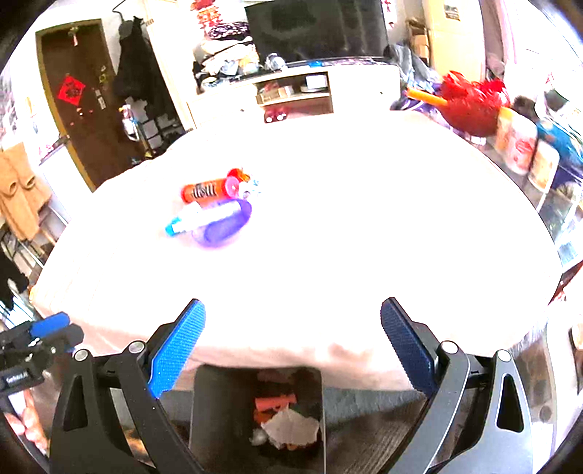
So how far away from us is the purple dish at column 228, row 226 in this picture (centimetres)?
25.8
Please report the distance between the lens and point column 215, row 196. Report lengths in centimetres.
27.2
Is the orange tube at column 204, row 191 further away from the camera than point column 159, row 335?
Yes.
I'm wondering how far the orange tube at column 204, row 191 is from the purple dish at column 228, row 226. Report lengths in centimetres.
6.4
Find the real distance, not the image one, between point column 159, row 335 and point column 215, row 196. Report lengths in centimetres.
22.3
